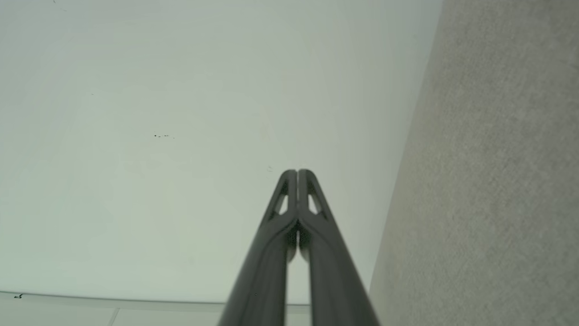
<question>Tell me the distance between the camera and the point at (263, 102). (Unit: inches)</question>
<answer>Around 22.6 inches.</answer>
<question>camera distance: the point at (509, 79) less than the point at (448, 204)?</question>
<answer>Yes.</answer>
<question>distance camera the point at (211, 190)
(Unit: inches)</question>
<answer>Around 26.2 inches.</answer>
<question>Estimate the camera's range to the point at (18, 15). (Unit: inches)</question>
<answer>Around 19.1 inches.</answer>
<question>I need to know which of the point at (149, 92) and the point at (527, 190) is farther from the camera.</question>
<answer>The point at (149, 92).</answer>
